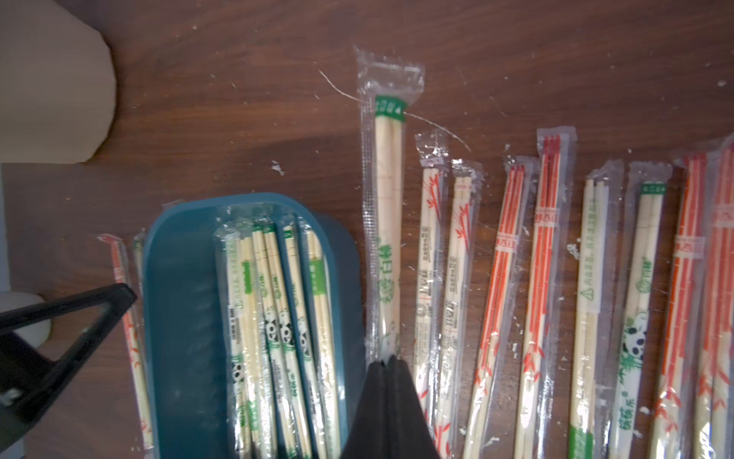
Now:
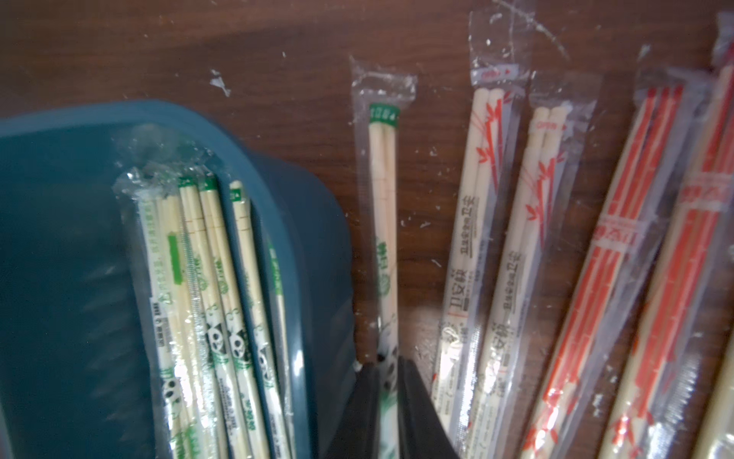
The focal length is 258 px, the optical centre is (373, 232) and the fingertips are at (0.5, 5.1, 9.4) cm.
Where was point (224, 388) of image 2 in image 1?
[276, 366]
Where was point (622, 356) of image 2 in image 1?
[523, 316]
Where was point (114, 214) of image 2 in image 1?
[211, 251]
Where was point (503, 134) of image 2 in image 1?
[440, 192]
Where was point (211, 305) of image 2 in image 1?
[269, 307]
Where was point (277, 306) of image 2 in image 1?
[313, 303]
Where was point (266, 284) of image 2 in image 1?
[306, 289]
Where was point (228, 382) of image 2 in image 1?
[278, 362]
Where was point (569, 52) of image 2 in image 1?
[470, 148]
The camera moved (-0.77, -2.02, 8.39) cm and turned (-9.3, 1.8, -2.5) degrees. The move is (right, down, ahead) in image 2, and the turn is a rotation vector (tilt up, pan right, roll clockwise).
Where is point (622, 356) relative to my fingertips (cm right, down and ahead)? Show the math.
Same point in image 1: (523, 316)
Lens distortion: small
Corrected for the turn = (523, 316) rotated by (9.3, -1.8, 2.5) degrees = (504, 276)
Parallax in x = 504 - 622 = -118 px
Pixels from centre = 504 - 373 = 131 px
Depth = (focal length · move right - pixels from centre · move ahead) / parallax = (258 · (-0.77) - 131 · 8.39) / (-118) = (-198.66 - 1099.09) / (-118) = -1297.75 / (-118) = 11.0 cm
Right of the camera ≈ 10.6 cm
Down from the camera ≈ 4.9 cm
From the fingertips = (right, down, depth) - fingertips = (10.6, 4.9, 11.0) - (0.5, 5.1, 9.4) = (10.1, -0.2, 1.6) cm
Between the fingers? no
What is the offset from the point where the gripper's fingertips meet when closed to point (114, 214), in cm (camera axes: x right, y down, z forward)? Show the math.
Same point in image 1: (211, 251)
Lens distortion: small
Corrected for the turn = (211, 251) rotated by (9.3, -1.8, 2.5) degrees = (199, 202)
Parallax in x = 199 - 114 = 85 px
Pixels from centre = 199 - 373 = -174 px
Depth = (focal length · move right - pixels from centre · move ahead) / parallax = (258 · (-0.77) - (-174) · 8.39) / 85 = (-198.66 - (-1459.86)) / 85 = 1261.2 / 85 = 14.8 cm
Right of the camera = (x - centre x) · depth / focal length = (114 - 373) · 14.8 / 258 = -14.9 cm
Down from the camera = (y - centre y) · depth / focal length = (214 - 232) · 14.8 / 258 = -1.0 cm
From the fingertips = (right, down, depth) - fingertips = (-14.9, -1.0, 14.8) - (0.5, 5.1, 9.4) = (-15.4, -6.1, 5.4) cm
Between the fingers? no
